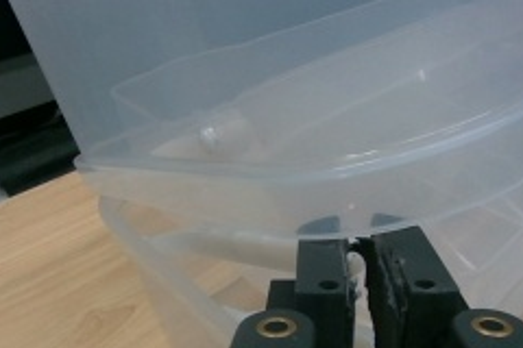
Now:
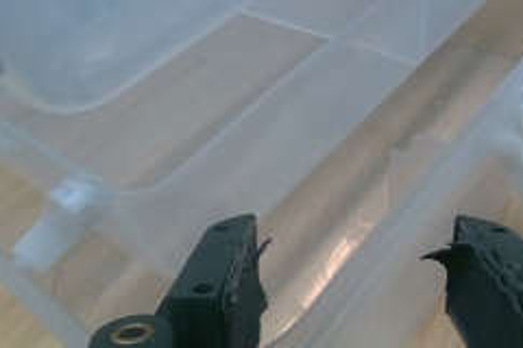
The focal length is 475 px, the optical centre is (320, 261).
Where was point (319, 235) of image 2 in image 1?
hidden
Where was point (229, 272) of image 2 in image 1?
on the gripper
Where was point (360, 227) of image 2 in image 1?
hidden
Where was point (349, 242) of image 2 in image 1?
hidden
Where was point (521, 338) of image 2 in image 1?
on the gripper
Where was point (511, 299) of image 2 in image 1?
on the gripper
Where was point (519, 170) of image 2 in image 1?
out of view
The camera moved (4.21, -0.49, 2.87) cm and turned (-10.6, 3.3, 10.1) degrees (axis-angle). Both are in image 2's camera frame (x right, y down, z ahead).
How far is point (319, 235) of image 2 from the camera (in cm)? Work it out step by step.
In image 1: hidden, so can't triangulate
Depth ≈ 24.6 cm
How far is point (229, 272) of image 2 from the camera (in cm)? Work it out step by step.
In image 1: it moves with the camera, so can't triangulate
Depth ≈ 8.7 cm
